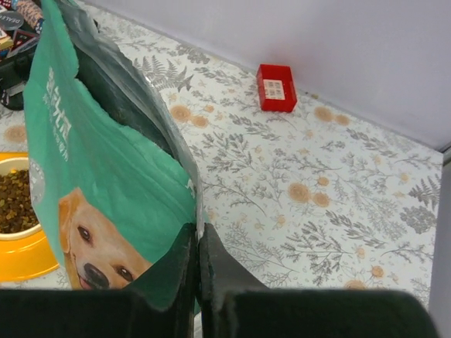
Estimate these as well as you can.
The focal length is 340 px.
Estimate, in the real 3D scene, the distance from the red box at (x=278, y=97) to the kibble at (x=7, y=214).

51.8cm

10cm of clearance, enough for the red box at (x=278, y=97)? Write 1 for yes and 0 for no.

1

Can you tell me which is farther away, the kibble at (x=7, y=214) or the red box at (x=278, y=97)?

the red box

